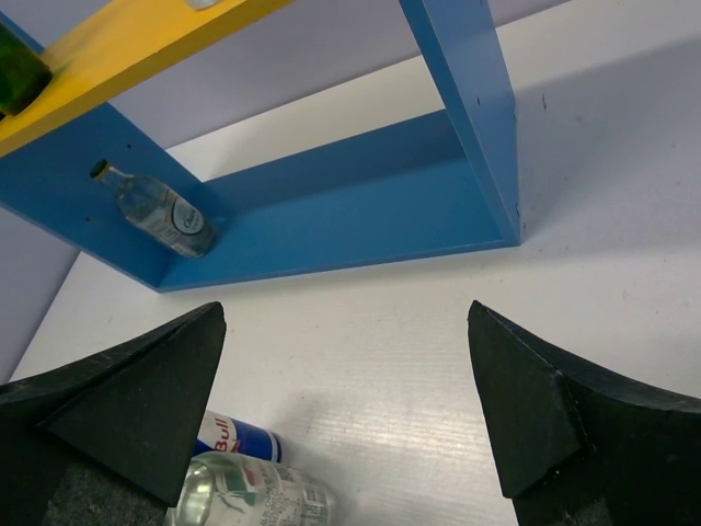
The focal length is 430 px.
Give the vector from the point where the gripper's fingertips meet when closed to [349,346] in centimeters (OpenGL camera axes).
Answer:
(-0.4, -6.5, -26.8)

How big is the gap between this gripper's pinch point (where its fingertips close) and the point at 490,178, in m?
0.21

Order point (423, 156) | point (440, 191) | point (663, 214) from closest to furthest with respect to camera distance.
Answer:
1. point (663, 214)
2. point (440, 191)
3. point (423, 156)

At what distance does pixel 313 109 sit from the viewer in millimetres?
676

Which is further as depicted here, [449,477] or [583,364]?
[449,477]

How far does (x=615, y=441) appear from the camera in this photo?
0.06 meters

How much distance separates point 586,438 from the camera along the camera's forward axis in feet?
0.23

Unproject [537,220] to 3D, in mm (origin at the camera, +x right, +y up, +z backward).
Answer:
(160, 36, -387)

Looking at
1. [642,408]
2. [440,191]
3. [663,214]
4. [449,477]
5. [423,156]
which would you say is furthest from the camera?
[423,156]

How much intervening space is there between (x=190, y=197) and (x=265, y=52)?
10.14 inches

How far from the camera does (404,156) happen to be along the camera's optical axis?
1.651 ft

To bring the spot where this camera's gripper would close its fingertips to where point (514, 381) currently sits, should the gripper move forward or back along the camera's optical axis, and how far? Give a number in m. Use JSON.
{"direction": "back", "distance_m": 0.045}

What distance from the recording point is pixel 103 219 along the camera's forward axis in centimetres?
56.0

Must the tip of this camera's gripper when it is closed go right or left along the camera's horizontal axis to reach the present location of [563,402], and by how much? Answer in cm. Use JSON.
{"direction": "right", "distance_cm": 4.3}

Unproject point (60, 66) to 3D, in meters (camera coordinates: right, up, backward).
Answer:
(-0.287, 0.187, -0.409)

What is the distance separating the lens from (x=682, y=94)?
380 millimetres

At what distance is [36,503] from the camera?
68mm

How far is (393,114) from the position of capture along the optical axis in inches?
22.29

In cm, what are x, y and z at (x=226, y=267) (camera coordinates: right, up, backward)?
(-17.4, -0.9, -56.3)

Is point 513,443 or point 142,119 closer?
point 513,443

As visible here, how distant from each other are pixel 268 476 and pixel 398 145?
380 millimetres

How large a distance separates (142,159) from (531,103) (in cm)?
52.4

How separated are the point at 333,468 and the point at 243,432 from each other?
8.2 cm

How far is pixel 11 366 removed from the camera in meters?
0.74

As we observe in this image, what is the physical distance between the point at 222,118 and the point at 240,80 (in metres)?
0.11

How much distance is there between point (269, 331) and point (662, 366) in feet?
1.18

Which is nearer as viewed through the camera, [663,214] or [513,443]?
[513,443]
